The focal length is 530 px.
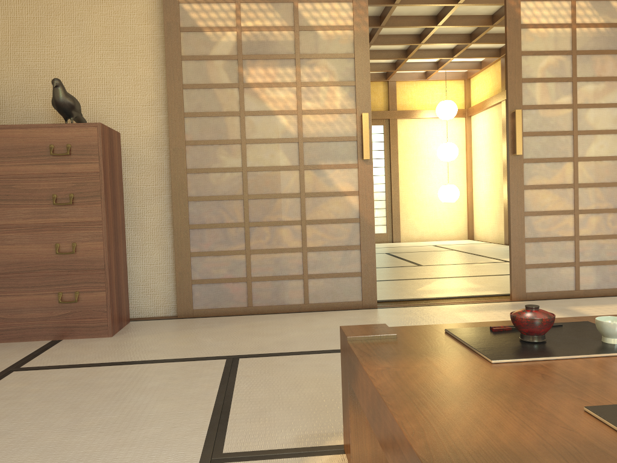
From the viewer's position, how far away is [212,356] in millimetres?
2510

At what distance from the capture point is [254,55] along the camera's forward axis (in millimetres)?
3457

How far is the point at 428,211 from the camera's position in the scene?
383 inches

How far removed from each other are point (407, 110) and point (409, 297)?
20.7ft

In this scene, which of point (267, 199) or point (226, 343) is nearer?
point (226, 343)

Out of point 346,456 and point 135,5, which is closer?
point 346,456

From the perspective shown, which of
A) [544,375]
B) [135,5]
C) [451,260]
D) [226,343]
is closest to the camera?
[544,375]

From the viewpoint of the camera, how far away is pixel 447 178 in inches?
383

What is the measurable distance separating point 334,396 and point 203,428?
486mm

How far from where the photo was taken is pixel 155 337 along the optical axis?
295 centimetres

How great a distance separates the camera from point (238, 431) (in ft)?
5.41

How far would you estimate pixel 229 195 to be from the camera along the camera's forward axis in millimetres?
3487

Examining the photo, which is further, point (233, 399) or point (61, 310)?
point (61, 310)

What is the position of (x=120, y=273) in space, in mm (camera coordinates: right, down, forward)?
(-1128, 251, 3202)

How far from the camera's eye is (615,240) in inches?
146

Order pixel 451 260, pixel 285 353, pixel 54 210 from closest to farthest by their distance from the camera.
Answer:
pixel 285 353 < pixel 54 210 < pixel 451 260

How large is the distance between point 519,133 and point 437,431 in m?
3.17

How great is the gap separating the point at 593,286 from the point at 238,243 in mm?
2462

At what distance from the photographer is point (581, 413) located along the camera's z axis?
85 cm

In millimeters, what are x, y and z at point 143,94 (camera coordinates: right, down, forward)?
(-1088, -898, 3515)

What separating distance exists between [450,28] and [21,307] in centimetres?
636

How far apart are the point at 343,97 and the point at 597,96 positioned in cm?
176

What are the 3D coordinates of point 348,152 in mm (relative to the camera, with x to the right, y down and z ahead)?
(265, -525, 3537)
